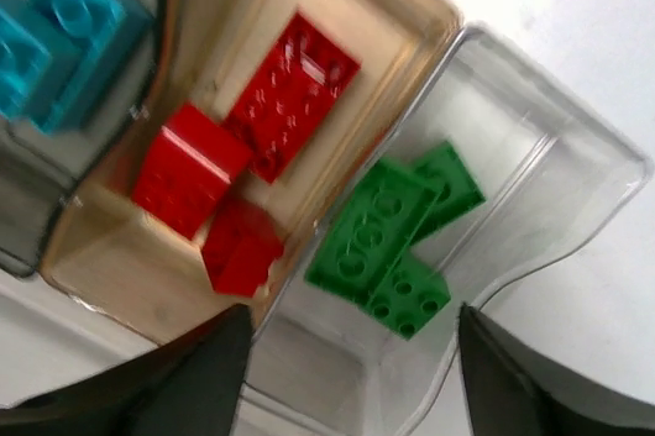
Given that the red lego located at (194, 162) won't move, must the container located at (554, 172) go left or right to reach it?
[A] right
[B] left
B
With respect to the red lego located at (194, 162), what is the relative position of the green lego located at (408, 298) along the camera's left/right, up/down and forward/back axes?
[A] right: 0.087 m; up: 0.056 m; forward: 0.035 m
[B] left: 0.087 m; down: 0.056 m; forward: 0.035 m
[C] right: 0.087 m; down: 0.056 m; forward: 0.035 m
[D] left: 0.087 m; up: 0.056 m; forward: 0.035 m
C
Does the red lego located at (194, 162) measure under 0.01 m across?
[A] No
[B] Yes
A
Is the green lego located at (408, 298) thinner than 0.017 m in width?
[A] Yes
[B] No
B
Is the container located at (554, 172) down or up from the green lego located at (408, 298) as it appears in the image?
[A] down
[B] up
B
